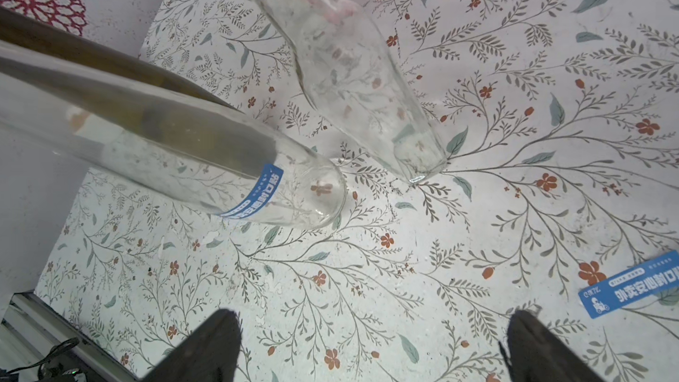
So if I just push forward from here, do I pass within 50 millimetres of the blue label located at column 258, row 192? Yes or no?
=> no
